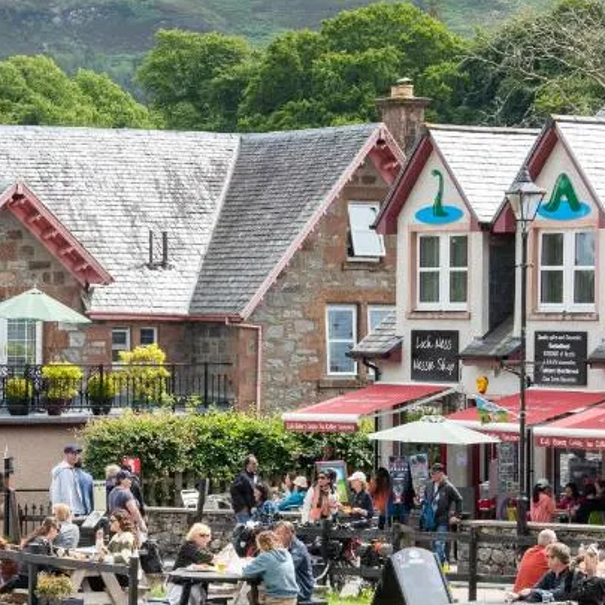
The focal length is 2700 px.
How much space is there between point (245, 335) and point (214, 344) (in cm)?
83

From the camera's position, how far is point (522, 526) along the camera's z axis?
34.0 m

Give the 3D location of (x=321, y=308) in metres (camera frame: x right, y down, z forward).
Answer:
(0.40, 0.12, 55.94)

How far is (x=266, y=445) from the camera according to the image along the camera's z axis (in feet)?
160

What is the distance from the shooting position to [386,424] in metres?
47.0

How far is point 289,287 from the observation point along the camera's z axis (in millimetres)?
55624

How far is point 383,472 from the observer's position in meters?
42.7

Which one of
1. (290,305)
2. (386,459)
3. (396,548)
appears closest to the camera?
(396,548)

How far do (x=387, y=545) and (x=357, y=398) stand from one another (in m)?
12.3

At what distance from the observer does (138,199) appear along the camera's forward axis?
192 ft

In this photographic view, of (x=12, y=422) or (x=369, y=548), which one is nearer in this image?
(x=369, y=548)

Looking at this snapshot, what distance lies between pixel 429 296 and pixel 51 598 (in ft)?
59.2

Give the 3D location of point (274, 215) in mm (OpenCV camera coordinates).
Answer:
(-598, -1825, 56964)

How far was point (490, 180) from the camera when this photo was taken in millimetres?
46184

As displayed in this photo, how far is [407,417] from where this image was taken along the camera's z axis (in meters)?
47.0

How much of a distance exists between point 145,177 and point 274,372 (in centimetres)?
630

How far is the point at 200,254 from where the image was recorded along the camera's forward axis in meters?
57.7

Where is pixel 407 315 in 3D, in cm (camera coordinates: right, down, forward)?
(182, 23, 4699)

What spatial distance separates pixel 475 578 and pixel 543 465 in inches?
475

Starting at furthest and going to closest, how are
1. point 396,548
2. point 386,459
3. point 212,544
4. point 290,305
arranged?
1. point 290,305
2. point 386,459
3. point 212,544
4. point 396,548

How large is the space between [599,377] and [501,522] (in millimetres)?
6301

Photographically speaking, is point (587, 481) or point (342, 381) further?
point (342, 381)

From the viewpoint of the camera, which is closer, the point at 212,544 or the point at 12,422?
the point at 212,544
